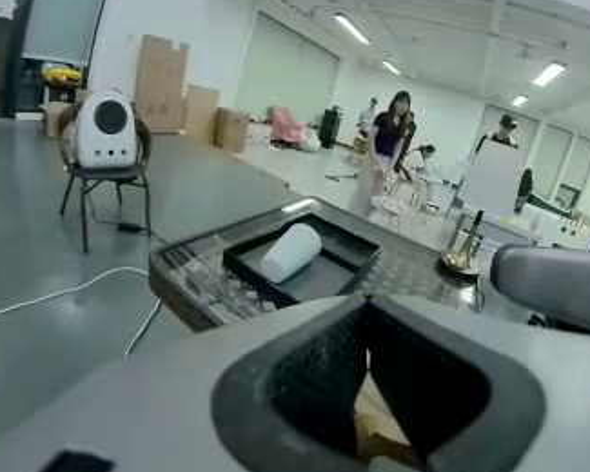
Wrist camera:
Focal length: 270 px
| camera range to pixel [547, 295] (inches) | 3.2 |
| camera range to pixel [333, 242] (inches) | 26.9 |
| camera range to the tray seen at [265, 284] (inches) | 19.7 |
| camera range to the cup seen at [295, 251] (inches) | 21.1 |
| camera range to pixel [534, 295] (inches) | 3.3 |
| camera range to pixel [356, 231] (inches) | 33.0 |
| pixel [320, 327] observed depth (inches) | 3.6 |
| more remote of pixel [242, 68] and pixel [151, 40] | pixel [242, 68] |
